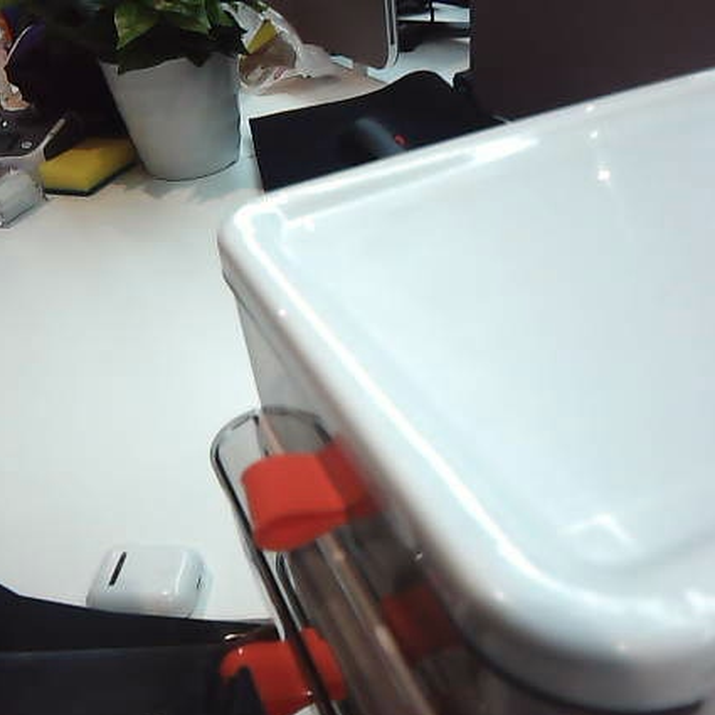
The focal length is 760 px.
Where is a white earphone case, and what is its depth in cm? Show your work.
Pixel: (148, 577)
Edges: (93, 581), (206, 581)
Size in the image = 206 - 93 = 113 px
True size: about 5.7 cm
Distance = focal length * true size / size in the image = 760 * 5.7 / 113 = 38.3 cm
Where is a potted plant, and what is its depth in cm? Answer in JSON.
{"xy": [184, 108], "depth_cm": 76.8}
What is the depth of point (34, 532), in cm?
44.7
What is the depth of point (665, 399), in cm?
10.2
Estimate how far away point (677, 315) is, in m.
0.117
